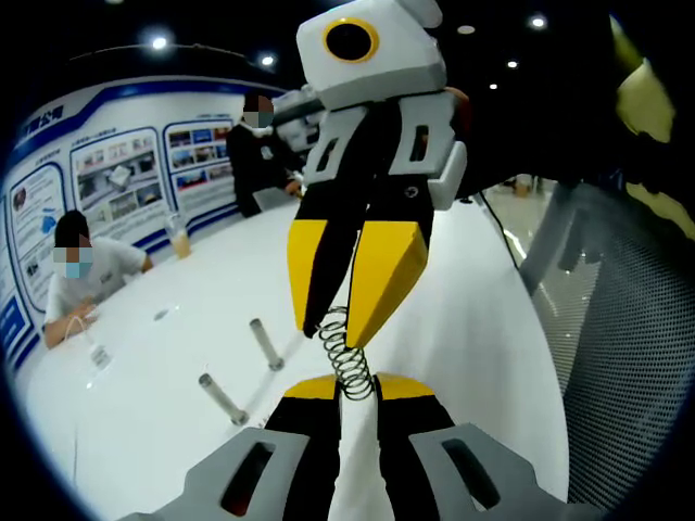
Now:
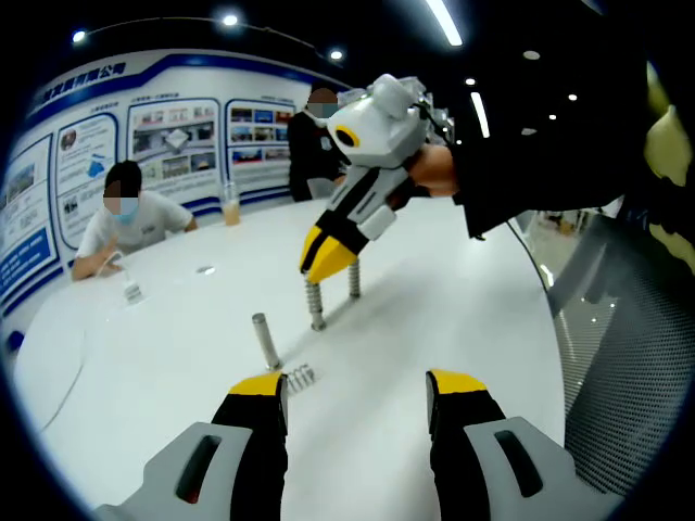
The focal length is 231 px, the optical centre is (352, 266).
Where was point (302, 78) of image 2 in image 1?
[235, 90]
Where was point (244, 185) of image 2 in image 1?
[193, 209]
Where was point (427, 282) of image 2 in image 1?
hidden
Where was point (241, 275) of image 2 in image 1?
[195, 315]
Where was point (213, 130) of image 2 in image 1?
[154, 160]
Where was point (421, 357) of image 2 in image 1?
hidden
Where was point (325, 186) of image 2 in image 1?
[274, 194]
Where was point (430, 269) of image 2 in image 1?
hidden
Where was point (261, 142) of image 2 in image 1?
[203, 163]
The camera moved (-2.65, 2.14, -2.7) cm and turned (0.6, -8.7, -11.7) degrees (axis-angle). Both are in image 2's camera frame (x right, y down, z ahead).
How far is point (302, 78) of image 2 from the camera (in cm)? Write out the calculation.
In image 1: (235, 90)
Lens distortion: too large to triangulate
Depth by eye ~ 221.6 cm
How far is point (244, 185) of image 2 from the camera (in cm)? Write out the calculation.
In image 1: (193, 209)
Lens distortion: too large to triangulate
Depth by eye ~ 213.6 cm
